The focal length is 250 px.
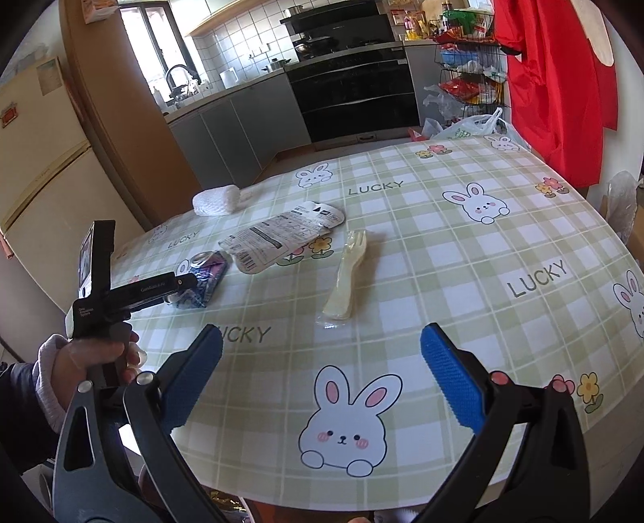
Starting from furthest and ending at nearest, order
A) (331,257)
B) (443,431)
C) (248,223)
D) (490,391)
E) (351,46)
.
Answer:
(351,46), (248,223), (331,257), (443,431), (490,391)

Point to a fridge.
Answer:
(44, 169)

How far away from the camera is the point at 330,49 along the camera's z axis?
1480 mm

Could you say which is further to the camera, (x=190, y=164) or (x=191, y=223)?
(x=190, y=164)

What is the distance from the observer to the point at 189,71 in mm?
1474

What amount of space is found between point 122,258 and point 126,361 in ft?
1.93

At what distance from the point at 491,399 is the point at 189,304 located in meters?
0.35

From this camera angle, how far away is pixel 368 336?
0.22 m

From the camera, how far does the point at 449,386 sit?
0.08m

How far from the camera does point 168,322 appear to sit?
12.26 inches

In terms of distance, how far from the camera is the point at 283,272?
31.4cm

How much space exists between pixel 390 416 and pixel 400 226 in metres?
0.23

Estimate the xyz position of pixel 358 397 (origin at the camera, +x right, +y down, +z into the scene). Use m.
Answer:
(0.029, 0.115, 0.180)

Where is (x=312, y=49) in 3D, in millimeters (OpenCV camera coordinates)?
(-82, -1684, 1472)

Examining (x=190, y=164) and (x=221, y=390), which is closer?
(x=221, y=390)

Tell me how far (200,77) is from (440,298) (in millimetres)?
2826

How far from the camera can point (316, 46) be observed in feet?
4.76

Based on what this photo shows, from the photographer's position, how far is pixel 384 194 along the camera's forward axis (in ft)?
1.23
